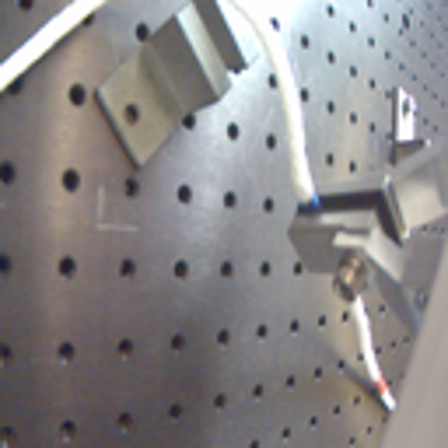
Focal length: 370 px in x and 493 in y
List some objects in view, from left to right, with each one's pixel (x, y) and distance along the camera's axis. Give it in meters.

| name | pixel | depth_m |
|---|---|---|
| white cable | [71, 15] | 0.117 |
| metal bracket | [183, 68] | 0.136 |
| metal bracket | [404, 106] | 0.275 |

